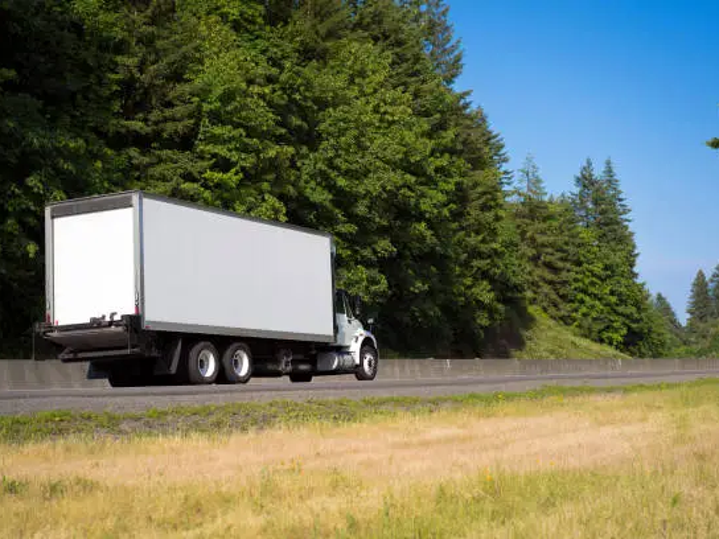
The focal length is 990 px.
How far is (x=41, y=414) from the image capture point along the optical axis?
13664 mm

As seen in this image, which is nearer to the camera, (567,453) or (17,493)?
(17,493)

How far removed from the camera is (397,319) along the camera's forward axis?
52.8m

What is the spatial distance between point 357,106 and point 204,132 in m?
11.3

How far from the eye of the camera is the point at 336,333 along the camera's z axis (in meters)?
28.1

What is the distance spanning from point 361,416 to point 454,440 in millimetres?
3486

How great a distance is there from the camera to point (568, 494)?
7836 millimetres

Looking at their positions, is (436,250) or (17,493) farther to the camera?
(436,250)

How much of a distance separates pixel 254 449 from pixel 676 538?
5.92 m

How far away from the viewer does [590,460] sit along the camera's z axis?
10164 mm

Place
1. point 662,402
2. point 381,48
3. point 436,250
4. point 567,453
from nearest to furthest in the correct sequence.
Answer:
point 567,453, point 662,402, point 436,250, point 381,48

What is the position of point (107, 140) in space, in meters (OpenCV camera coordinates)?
(-9.16, -4.69, 35.94)

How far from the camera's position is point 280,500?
7977 mm

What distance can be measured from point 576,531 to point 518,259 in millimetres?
67119

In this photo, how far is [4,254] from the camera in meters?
27.9

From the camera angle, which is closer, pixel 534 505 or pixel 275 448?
pixel 534 505

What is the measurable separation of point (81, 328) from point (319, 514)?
14606 millimetres

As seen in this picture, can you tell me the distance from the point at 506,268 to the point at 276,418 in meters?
50.2

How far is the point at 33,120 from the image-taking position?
2895 centimetres

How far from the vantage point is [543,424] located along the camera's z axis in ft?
48.4

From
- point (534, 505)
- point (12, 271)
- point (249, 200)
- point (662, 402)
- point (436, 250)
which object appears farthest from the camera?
point (436, 250)

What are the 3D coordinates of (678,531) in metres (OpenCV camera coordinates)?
(2.12, 1.74, 6.55)

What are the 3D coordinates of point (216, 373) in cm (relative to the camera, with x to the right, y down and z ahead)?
(-329, 238, 2266)
